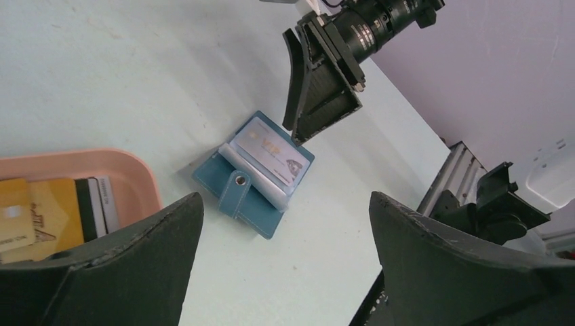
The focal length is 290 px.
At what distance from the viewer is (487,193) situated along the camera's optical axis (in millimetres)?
397

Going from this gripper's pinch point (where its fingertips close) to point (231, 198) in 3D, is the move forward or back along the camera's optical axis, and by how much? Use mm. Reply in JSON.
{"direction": "forward", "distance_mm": 128}

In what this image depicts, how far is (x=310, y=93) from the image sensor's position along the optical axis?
294 millimetres

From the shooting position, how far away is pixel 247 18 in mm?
504

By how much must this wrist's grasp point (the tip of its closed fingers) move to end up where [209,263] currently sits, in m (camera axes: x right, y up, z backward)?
(-0.076, -0.078, -0.131)

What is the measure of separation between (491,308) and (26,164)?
29.2cm

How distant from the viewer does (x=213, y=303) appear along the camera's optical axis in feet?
0.872

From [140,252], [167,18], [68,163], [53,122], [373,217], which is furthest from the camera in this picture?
[167,18]

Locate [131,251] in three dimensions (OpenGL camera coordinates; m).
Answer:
(-0.044, -0.025, -0.081)

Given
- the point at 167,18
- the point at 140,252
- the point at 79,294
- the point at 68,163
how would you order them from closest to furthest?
the point at 79,294 → the point at 140,252 → the point at 68,163 → the point at 167,18

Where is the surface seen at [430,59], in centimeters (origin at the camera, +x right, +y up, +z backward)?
(32.3, 23.9, -66.1)

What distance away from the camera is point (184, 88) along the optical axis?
0.366m

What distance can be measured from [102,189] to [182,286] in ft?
0.615

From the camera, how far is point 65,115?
279 mm

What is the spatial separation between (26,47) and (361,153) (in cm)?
44.1

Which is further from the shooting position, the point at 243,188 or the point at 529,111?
the point at 529,111

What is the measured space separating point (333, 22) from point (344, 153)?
22.0 centimetres

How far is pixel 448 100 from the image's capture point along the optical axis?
67.7cm

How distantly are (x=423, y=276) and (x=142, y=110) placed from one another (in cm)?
32.3

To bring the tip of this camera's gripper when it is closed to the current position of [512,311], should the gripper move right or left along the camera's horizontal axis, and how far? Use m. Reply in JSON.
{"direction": "right", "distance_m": 0.046}

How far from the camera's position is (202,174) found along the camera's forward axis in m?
0.294

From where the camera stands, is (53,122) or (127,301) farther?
(53,122)

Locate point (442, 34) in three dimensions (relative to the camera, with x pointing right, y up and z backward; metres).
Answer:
(0.332, 0.280, -0.625)

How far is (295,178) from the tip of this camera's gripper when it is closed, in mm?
216

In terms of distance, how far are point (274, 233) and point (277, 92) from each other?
0.739ft

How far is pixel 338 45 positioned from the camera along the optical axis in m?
0.272

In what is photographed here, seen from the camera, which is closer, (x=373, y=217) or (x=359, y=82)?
(x=373, y=217)
